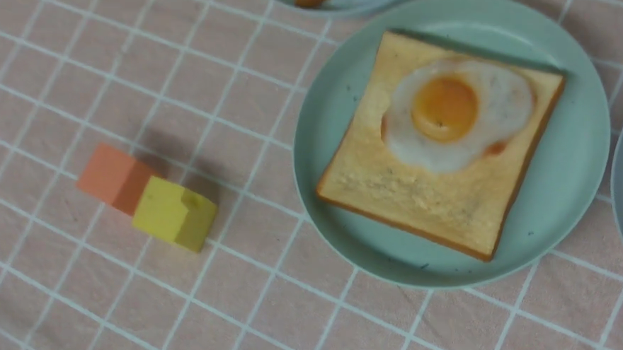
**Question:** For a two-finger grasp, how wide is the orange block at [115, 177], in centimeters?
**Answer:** About 4.1 centimeters.

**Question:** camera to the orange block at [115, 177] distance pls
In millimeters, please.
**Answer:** Roughly 420 millimeters.

